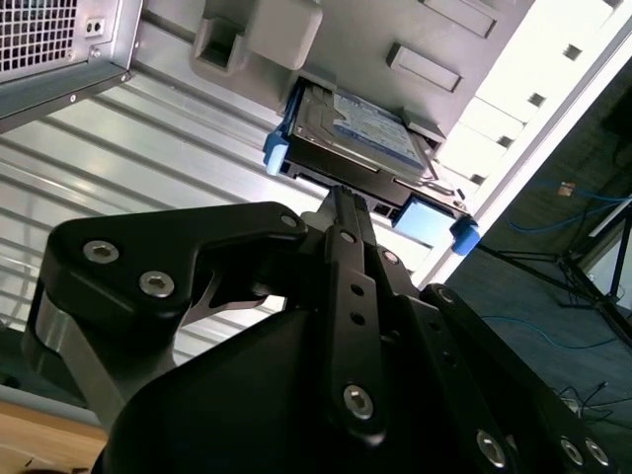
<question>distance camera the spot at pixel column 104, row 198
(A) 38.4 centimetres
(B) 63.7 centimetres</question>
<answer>A</answer>
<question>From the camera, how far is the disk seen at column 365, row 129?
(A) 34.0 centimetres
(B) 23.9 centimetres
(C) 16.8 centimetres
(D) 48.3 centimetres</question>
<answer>B</answer>
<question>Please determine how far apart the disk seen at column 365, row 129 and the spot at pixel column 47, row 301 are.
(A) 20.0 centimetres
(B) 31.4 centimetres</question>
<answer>A</answer>
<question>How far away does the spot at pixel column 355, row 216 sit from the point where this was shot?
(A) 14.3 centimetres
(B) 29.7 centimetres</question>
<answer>A</answer>
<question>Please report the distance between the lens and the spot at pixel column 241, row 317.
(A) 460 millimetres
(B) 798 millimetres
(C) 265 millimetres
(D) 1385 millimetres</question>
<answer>A</answer>
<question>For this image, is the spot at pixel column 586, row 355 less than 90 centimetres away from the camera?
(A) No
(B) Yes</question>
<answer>A</answer>
